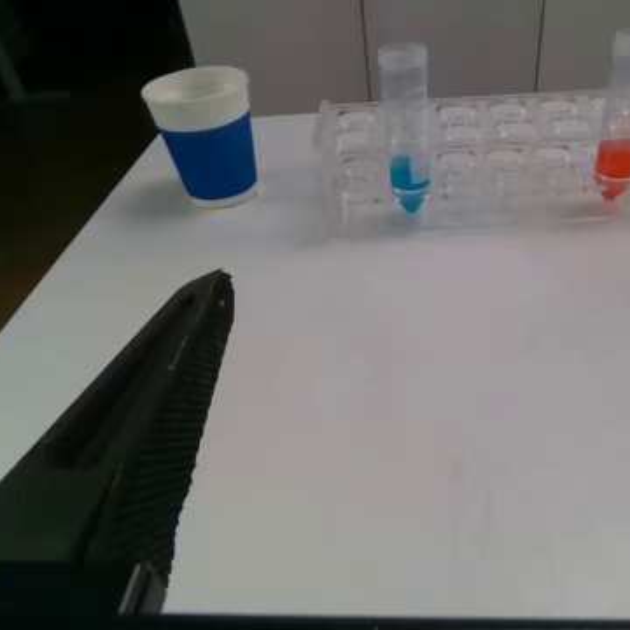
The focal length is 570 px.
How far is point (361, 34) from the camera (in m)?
1.28
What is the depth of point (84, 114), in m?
2.69
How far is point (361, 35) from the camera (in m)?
1.28
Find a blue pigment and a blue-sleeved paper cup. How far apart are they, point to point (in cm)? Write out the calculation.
Blue pigment: at (408, 189), depth ~ 39.7 cm
Blue-sleeved paper cup: at (205, 125), depth ~ 41.1 cm
Difference across the image ~ 15.6 cm
Depth difference = 41.1 - 39.7 = 1.4 cm
Total distance = sqrt(difference across the image**2 + depth difference**2) = sqrt(15.6**2 + 1.4**2) = 15.7 cm
